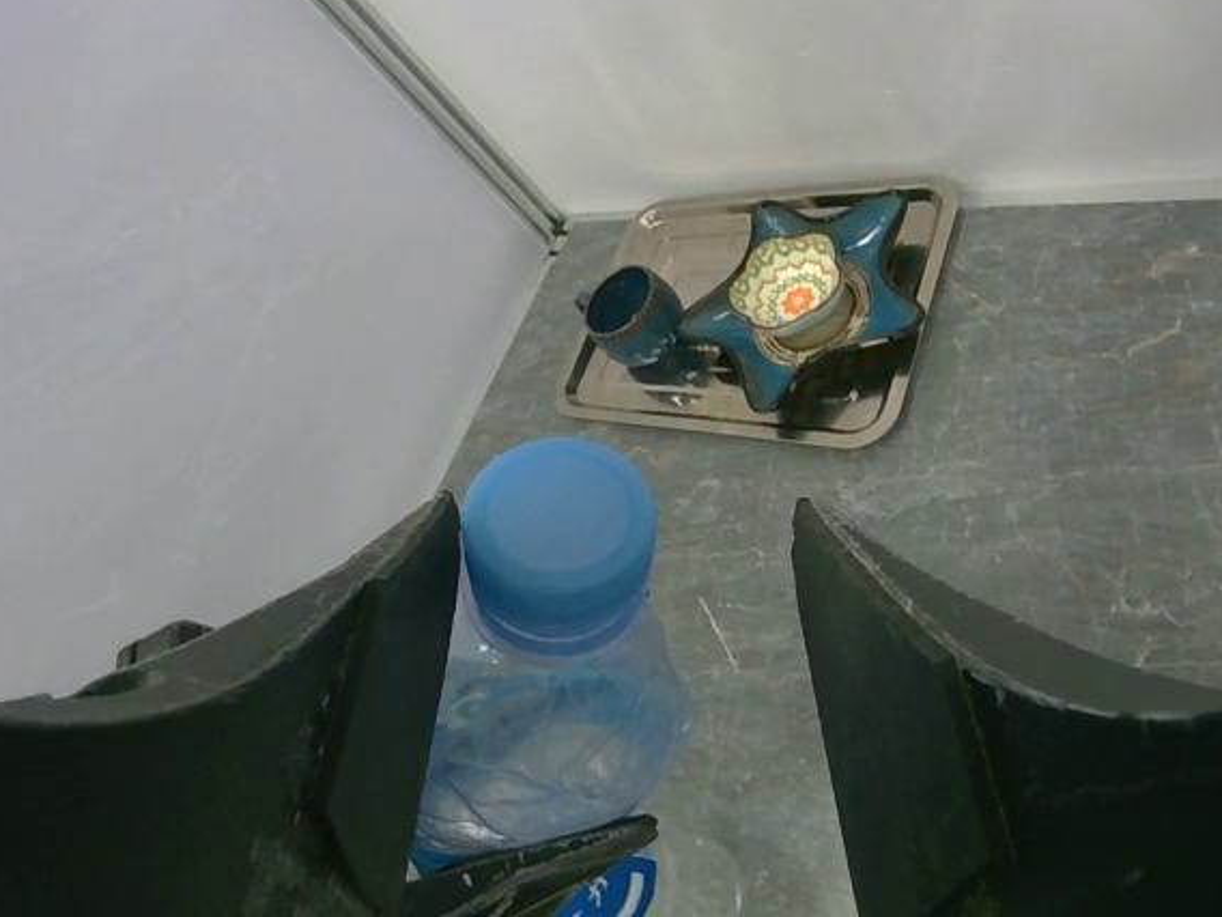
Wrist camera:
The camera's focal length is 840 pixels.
Give your best guess for how wide the dark blue mug @ column 633, row 313 is. (in millimeters)
Answer:
83
What's the distance from my viewpoint to the dark blue mug @ column 633, row 313 (millimeters)?
Answer:
789
Give me the range from the camera to the blue bottle @ column 562, row 724. (in millimeters)
Answer:
192
Between the dark blue mug @ column 633, row 313 and the blue star-shaped dish @ column 863, row 233, what's the distance (millimeters)?
Answer:
222
